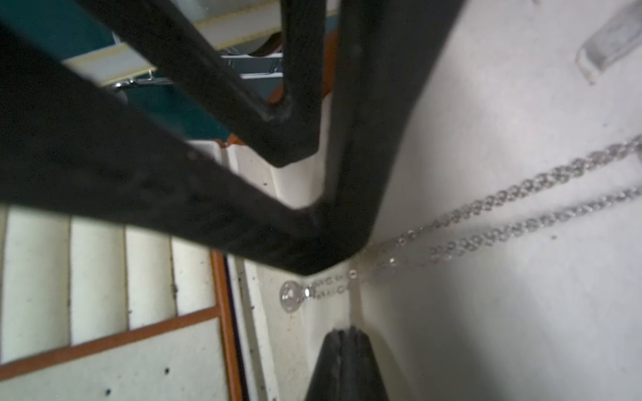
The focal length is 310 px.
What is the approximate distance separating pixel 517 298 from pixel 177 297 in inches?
4.30

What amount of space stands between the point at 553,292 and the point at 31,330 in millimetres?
139

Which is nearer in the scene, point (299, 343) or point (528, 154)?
point (528, 154)

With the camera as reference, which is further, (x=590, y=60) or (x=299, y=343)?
(x=299, y=343)

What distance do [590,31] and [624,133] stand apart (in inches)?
0.92

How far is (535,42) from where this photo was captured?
2.90 inches

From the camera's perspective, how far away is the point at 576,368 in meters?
0.07

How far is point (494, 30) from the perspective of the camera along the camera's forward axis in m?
0.08

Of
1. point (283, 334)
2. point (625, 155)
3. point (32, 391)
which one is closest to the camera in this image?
point (625, 155)

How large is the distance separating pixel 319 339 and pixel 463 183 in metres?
0.08

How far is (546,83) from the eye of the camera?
7.2cm

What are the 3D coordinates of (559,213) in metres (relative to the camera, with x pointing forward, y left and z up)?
(0.068, -0.054, -0.003)

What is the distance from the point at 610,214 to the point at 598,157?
0.037ft

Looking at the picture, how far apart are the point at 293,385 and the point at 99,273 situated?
0.08 metres

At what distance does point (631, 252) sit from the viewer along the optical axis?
5.8 centimetres

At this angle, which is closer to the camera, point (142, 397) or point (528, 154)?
point (528, 154)

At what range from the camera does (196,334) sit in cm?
11.7

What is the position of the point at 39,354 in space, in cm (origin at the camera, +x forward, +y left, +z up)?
(9.8, 8.0, -4.0)

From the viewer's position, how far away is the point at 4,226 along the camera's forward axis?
0.342 feet

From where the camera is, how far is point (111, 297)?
111mm

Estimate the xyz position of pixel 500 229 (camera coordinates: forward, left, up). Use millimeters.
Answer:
(79, -47, -7)

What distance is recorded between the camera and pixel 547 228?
7.0 centimetres

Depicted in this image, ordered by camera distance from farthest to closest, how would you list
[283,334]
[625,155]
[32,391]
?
[283,334]
[32,391]
[625,155]
